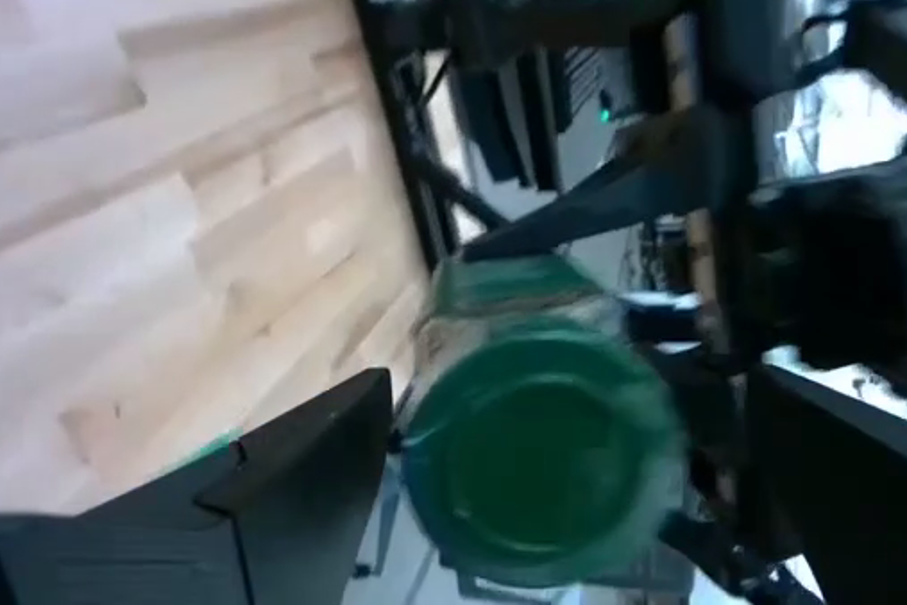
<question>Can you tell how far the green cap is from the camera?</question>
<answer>100 mm</answer>
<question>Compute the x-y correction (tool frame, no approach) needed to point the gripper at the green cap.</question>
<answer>left: 6 mm / down: 3 mm</answer>
